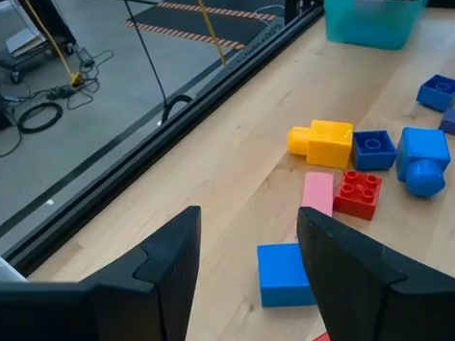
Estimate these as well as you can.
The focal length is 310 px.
If the image were rotated 90 degrees counterclockwise, would the small red brick near <359, 191> be below or above the blue square block near <283, 274>? Answer: above
If the arm carries something sideways from the small red brick near <359, 191> to the blue square block near <283, 274>, which direction does it move across the picture, left or right? Answer: left
If the pink block near <316, 191> had to be moved to sit on the centre marker, should it go right or left? Answer: left
